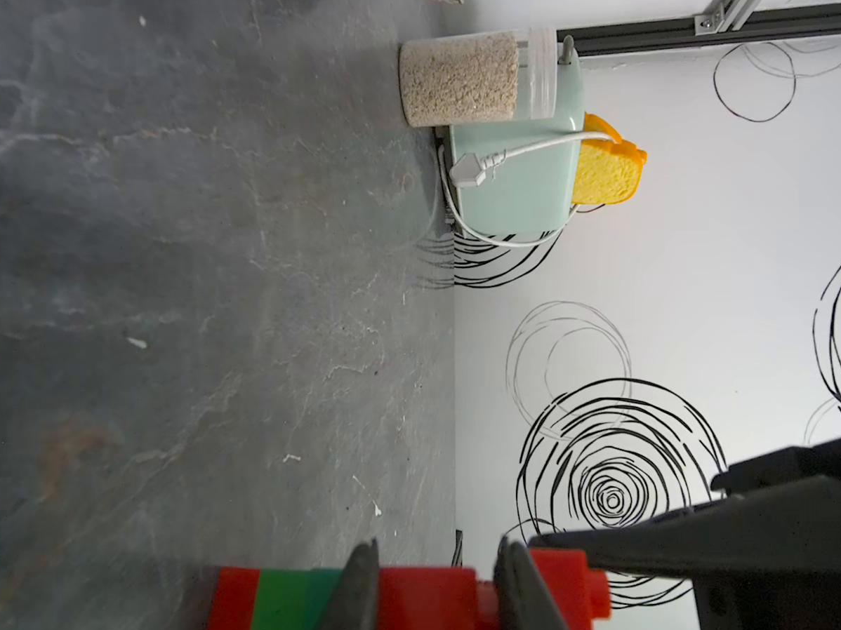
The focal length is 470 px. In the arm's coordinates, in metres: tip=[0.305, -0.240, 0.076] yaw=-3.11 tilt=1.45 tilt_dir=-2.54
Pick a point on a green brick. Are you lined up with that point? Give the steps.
Green brick: at (288, 628)
Where the gripper would land, going straight down: (435, 562)
Error right in the image ≈ 0.019 m (measured in the arm's xy plane; from this camera angle, the point appears left of the landing spot)
Error up in the image ≈ -0.025 m
Image right, in the arm's axes = (cos(yaw), sin(yaw)) = (cos(-3.11), sin(-3.11)) = (-1.000, -0.032)
Image up, in the arm's axes = (-sin(yaw), cos(yaw)) = (0.032, -1.000)
Move = error right · image right + error up · image up = 0.019 · (-1.000, -0.032) + (-0.025) · (0.032, -1.000) = (-0.020, 0.024) m
Target = tip + move = (0.305, -0.240) + (-0.020, 0.024) = (0.285, -0.216) m
Distance to move = √((-0.020)² + 0.024²) = 0.031 m
Lined up (within 0.02 m)? 0.031 ≥ 0.02, so no
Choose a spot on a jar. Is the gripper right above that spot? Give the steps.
Jar: at (458, 77)
Where the gripper would land, going straight down: (435, 562)
Error right in the image ≈ 0.252 m
Error up in the image ≈ 0.234 m
Image right, in the arm's axes = (cos(yaw), sin(yaw)) = (cos(-3.11), sin(-3.11)) = (-1.000, -0.032)
Image up, in the arm's axes = (-sin(yaw), cos(yaw)) = (0.032, -1.000)
Move = error right · image right + error up · image up = 0.252 · (-1.000, -0.032) + 0.234 · (0.032, -1.000) = (-0.245, -0.242) m
Target = tip + move = (0.305, -0.240) + (-0.245, -0.242) = (0.060, -0.482) m
Distance to move = √((-0.245)² + (-0.242)²) = 0.344 m
Lined up (within 0.02 m)? 0.344 ≥ 0.02, so no
